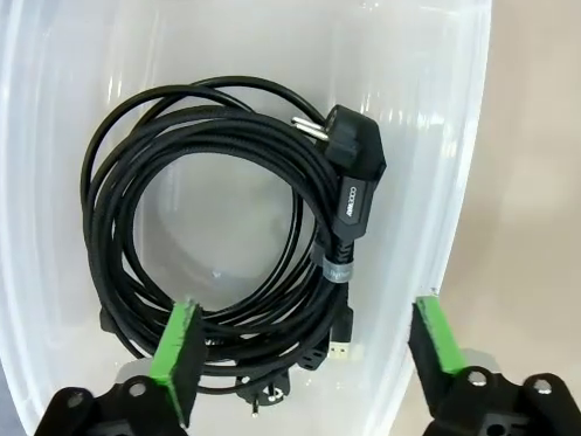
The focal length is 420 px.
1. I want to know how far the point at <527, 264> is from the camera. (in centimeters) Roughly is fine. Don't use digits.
Thirty centimetres
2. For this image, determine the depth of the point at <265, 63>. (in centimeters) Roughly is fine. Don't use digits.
Twenty-five centimetres
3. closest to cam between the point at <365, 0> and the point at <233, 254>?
The point at <365, 0>
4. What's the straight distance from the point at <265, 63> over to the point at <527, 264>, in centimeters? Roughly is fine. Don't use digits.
Twenty-five centimetres
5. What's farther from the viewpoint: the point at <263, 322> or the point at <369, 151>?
The point at <263, 322>
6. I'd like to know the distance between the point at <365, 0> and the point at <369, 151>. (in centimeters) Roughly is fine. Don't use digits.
Ten centimetres
